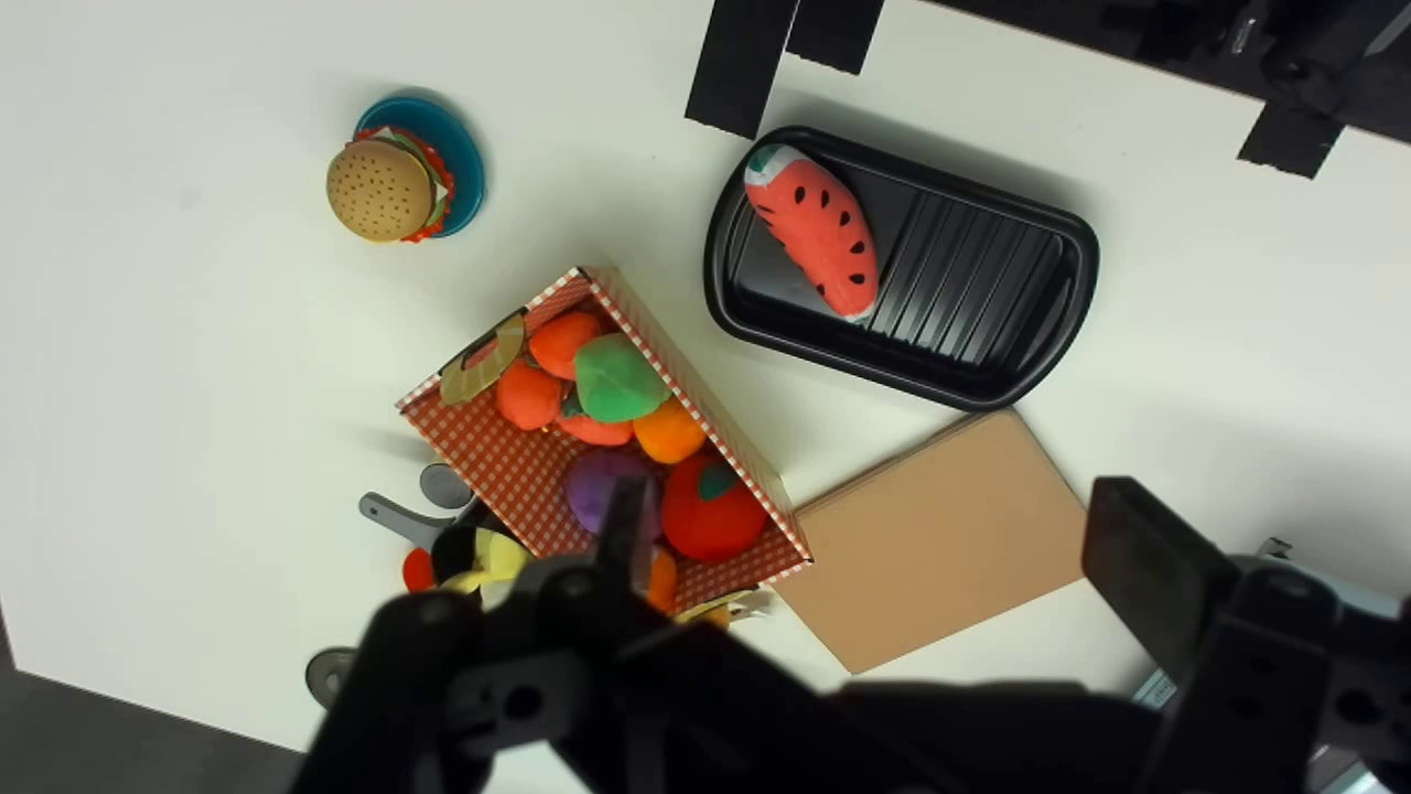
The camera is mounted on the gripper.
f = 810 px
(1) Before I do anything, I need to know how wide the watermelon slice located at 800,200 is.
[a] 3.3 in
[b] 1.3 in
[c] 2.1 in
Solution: c
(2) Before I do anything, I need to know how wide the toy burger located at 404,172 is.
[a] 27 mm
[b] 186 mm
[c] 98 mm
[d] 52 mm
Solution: c
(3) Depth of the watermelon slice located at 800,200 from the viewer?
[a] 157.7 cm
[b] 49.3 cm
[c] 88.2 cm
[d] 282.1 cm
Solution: b
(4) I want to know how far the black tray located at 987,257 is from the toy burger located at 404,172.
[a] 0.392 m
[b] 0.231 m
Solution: a
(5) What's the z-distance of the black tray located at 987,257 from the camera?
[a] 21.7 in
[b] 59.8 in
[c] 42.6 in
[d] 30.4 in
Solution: a
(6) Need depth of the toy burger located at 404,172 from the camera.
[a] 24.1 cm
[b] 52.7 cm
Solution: b
